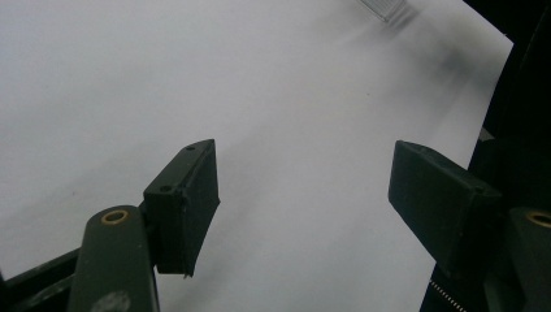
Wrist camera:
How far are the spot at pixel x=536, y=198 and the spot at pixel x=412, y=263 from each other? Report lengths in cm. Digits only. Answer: 17.1
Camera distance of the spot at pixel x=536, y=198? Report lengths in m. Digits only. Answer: 0.263
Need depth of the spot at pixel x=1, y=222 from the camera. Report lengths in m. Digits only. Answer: 0.122
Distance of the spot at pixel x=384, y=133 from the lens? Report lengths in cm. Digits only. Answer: 24.1
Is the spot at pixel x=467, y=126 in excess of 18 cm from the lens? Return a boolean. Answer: true
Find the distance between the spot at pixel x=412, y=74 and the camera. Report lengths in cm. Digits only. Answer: 30.1
